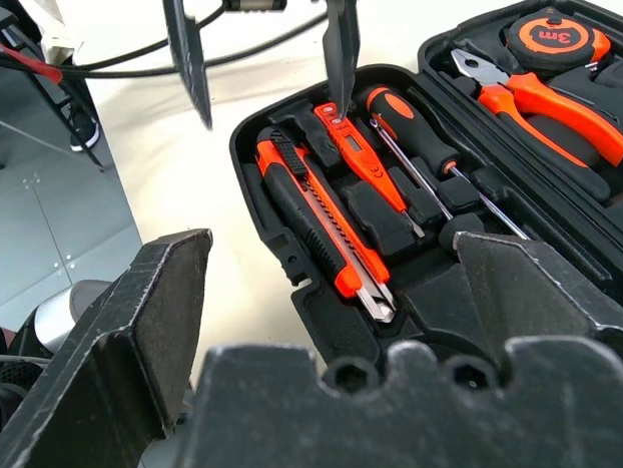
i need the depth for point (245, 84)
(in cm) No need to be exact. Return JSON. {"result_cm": 33}
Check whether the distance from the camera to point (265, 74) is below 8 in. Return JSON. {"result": false}
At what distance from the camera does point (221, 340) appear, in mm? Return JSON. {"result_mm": 219}
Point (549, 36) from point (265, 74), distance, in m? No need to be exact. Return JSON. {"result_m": 0.21}
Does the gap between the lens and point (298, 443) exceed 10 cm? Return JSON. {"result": false}
